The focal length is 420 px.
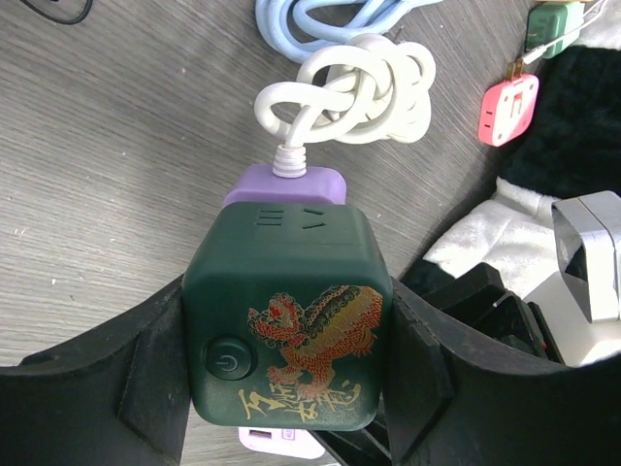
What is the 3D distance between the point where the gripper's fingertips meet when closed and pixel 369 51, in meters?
0.108

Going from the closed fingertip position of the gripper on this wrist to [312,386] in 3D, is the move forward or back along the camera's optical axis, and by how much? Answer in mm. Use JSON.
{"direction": "back", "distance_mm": 31}

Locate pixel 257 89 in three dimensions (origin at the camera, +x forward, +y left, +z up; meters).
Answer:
(0.246, 0.031, 0.084)

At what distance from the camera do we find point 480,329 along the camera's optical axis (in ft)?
0.681

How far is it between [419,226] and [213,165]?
0.235 meters

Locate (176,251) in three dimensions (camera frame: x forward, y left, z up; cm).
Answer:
(25.8, 8.4, -1.2)

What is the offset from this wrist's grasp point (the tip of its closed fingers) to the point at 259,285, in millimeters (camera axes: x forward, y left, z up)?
(-40, 4, 5)

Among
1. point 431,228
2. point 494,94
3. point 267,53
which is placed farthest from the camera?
point 431,228

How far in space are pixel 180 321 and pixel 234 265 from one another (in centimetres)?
2.5

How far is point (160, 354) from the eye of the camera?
101 mm

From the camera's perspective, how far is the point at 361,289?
4.32 inches

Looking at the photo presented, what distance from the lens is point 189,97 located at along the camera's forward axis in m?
0.223

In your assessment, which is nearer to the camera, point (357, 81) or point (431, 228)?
point (357, 81)

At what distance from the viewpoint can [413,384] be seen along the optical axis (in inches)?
3.99

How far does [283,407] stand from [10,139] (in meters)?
0.168

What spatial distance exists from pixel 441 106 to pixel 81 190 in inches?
11.12

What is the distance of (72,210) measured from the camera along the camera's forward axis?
209 millimetres

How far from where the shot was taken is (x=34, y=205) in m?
0.197

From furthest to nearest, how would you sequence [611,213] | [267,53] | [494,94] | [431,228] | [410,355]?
[431,228]
[494,94]
[267,53]
[611,213]
[410,355]

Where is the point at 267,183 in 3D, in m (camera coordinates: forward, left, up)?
(0.175, 0.018, 0.021)

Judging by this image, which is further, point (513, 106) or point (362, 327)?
point (513, 106)

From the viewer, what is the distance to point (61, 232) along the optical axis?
0.210 meters

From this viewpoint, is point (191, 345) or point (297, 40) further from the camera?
point (297, 40)

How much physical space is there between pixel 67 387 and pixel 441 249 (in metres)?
0.397

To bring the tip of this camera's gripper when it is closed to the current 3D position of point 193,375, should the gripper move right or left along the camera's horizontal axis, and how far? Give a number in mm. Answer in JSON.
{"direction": "left", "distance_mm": 24}

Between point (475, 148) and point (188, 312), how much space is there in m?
0.373

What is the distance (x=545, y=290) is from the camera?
208 mm
